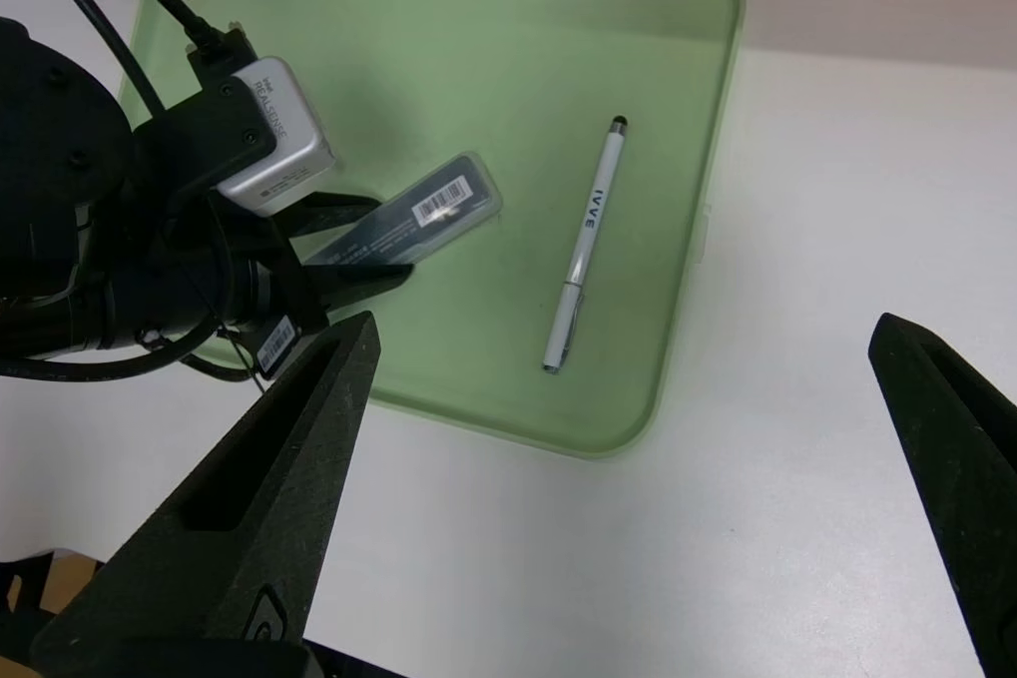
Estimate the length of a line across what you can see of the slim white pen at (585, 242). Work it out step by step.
Real span ≈ 13.9 cm
Endpoints: (551, 372), (619, 115)
Apparent span = √((619 − 551)² + (372 − 115)²) = 266 px
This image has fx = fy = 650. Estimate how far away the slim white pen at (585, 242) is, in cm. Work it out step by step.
Depth = focal length × real span / apparent span = 650 × 13.9 / 266 = 34.0 cm
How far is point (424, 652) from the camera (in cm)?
35.2
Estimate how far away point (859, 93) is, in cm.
32.0
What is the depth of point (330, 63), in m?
0.39
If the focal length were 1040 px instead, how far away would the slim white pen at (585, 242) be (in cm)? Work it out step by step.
Depth = focal length × real span / apparent span = 1040 × 13.9 / 266 = 54.3 cm
